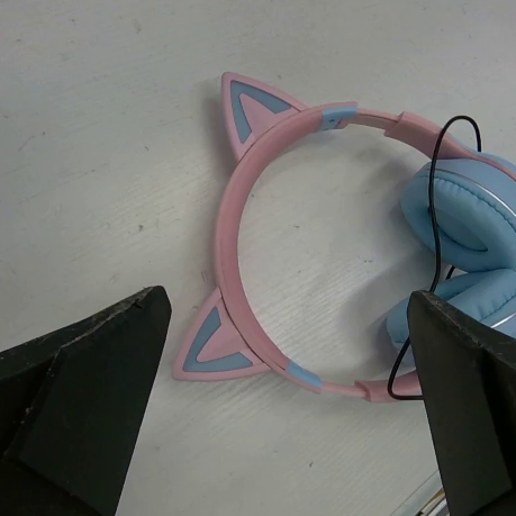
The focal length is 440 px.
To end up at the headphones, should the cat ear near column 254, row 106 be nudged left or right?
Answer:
right
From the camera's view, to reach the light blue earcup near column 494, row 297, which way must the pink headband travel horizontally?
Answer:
right
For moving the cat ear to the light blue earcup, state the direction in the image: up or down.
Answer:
down
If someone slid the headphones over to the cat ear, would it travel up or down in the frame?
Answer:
up
